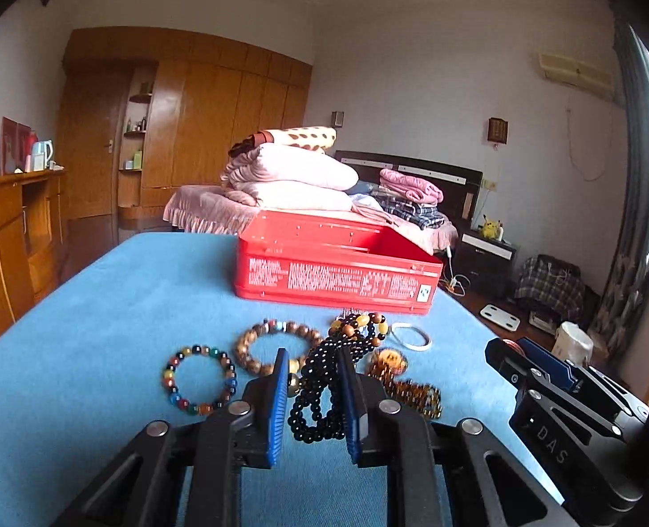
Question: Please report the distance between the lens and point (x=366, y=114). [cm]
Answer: Depth: 305.7 cm.

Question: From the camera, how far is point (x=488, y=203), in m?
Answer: Around 2.203 m.

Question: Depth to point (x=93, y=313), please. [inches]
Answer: I'd estimate 8.0 in.

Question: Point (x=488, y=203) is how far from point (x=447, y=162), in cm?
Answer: They're about 59.1 cm apart.

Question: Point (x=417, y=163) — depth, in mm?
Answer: I'd estimate 2647 mm.

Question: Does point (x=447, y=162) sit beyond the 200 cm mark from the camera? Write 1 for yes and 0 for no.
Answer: 1

